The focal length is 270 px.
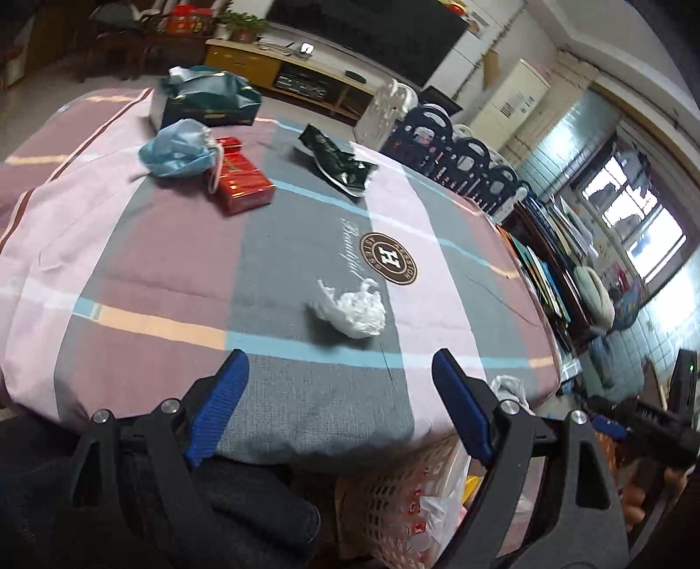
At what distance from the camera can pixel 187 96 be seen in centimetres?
24.3

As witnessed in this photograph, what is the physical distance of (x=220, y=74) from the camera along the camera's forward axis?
276 millimetres

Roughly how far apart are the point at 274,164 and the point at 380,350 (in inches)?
10.56

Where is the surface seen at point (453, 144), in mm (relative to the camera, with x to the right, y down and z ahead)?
(721, -860, 1420)

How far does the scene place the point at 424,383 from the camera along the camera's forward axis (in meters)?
0.231

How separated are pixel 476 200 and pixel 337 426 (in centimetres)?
203.6

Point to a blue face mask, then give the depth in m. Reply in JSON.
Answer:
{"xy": [180, 149], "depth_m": 0.207}

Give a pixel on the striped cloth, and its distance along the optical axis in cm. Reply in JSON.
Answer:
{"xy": [175, 262], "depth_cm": 18.7}

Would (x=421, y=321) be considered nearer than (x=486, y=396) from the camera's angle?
No

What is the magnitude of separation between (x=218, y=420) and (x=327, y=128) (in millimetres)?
2130

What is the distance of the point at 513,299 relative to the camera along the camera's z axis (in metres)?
0.442

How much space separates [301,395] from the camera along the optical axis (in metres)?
0.176

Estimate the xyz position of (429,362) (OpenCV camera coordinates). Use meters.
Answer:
(0.090, 0.080, 0.249)

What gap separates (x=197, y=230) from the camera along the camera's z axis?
0.214 meters

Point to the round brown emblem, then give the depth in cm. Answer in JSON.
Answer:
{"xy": [388, 259], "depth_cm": 31.7}

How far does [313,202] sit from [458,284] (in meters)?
0.233

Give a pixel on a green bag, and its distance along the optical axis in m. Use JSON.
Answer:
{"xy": [210, 98], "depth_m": 0.271}

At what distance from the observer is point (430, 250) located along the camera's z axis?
381 millimetres

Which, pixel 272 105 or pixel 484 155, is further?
pixel 272 105

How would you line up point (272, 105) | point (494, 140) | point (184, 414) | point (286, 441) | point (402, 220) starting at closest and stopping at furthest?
point (184, 414) → point (286, 441) → point (402, 220) → point (272, 105) → point (494, 140)

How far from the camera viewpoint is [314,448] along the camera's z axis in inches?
6.25
